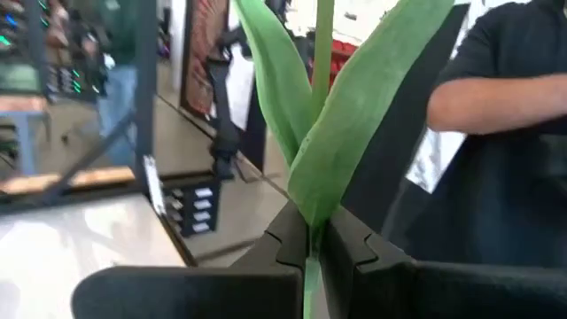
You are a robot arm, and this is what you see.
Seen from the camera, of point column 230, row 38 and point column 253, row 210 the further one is point column 253, row 210.
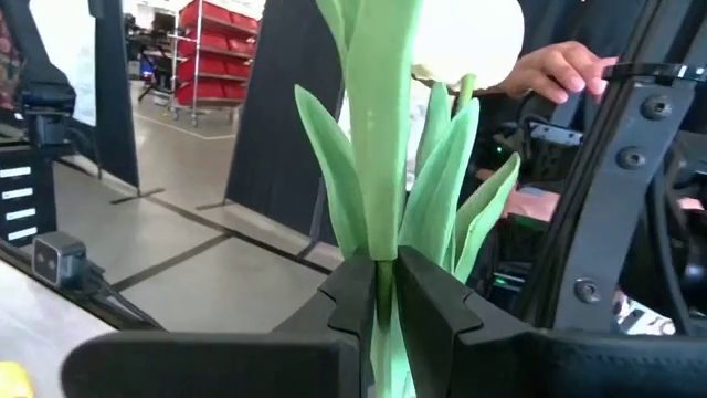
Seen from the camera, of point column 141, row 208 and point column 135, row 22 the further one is point column 135, row 22.
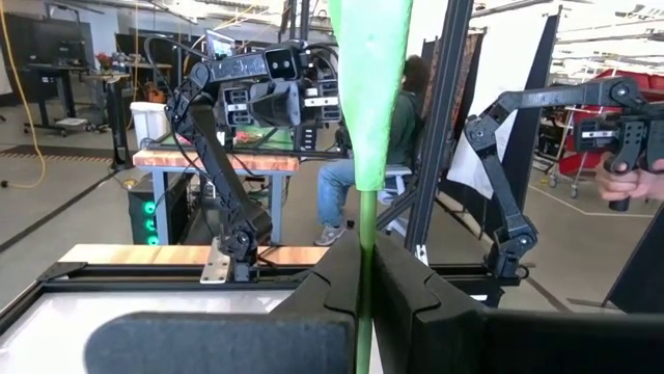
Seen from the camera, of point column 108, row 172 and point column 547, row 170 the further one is point column 547, row 170.
